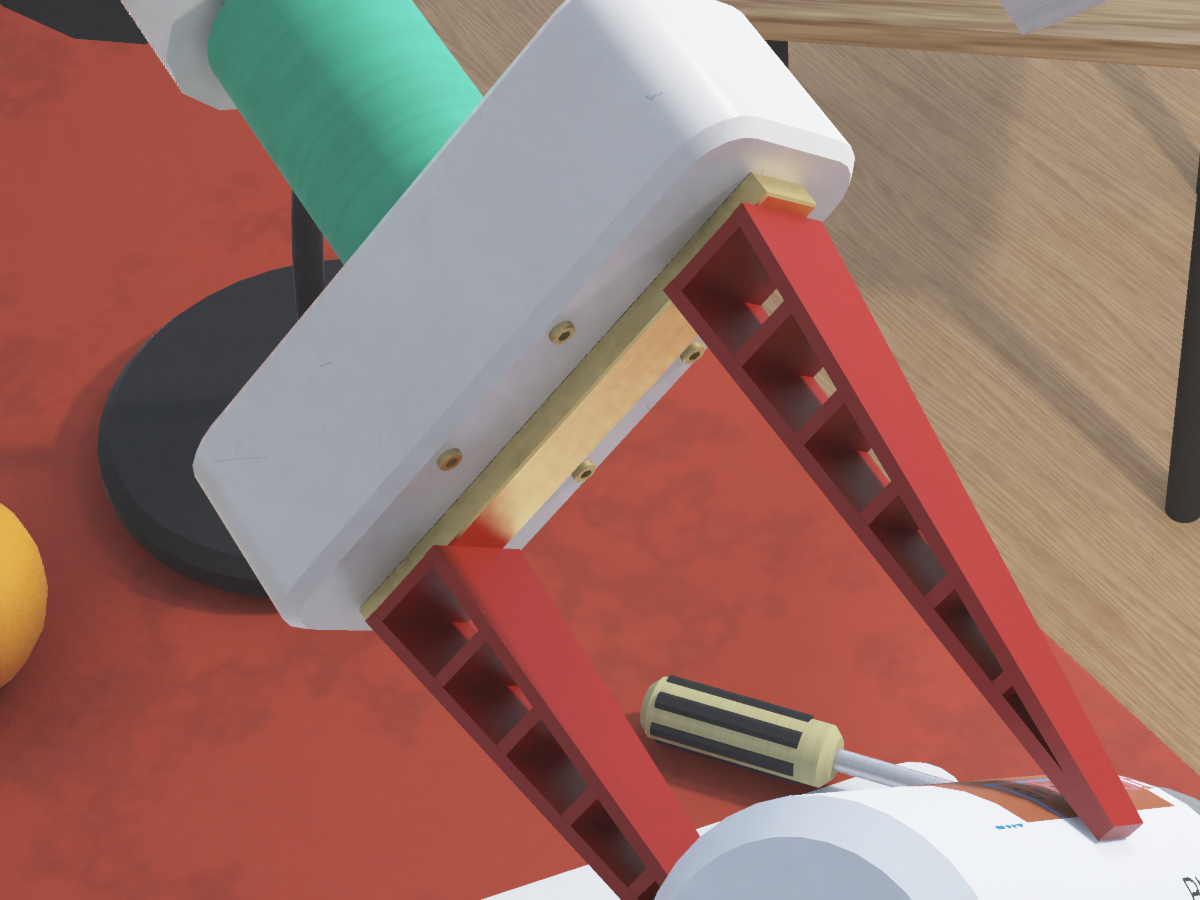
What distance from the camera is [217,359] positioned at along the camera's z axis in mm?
951

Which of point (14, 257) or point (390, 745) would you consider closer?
point (390, 745)

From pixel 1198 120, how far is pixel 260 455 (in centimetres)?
200.7

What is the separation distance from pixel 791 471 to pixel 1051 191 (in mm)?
1506

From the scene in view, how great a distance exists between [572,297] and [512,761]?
0.09m

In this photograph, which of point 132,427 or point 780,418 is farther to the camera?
point 132,427

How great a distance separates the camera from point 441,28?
2.60 m

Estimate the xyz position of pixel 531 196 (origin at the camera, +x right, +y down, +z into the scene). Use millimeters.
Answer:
(-12, -46, 491)

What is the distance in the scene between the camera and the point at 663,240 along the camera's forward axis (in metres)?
0.49

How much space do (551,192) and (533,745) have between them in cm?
10.4

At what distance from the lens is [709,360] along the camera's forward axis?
958mm

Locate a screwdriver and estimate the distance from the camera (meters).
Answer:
[759, 736], 0.815 meters

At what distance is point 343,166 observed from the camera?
52.8cm

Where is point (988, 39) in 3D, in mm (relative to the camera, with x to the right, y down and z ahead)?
(255, -270, 1797)

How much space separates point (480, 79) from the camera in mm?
2542

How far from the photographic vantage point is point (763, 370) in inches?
19.19

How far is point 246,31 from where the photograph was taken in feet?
1.79

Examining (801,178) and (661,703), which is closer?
(801,178)
